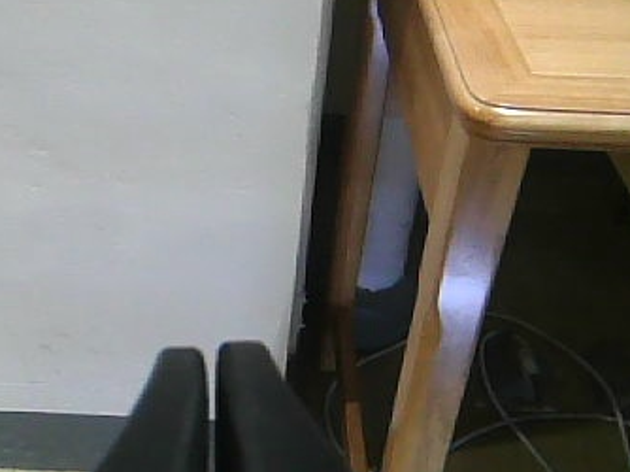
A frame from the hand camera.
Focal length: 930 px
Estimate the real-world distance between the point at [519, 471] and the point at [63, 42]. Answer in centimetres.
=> 84 cm.
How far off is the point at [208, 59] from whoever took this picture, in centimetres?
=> 83 cm.
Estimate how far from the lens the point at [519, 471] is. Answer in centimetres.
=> 130 cm.
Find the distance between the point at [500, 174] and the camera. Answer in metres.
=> 0.59 m.
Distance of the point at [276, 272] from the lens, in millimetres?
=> 999 mm.
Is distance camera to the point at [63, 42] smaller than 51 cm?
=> No.
